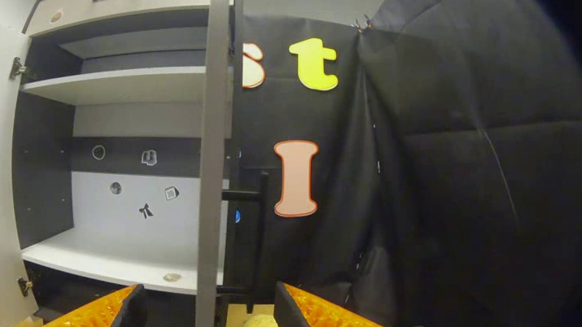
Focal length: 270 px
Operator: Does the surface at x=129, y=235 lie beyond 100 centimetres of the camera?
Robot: No
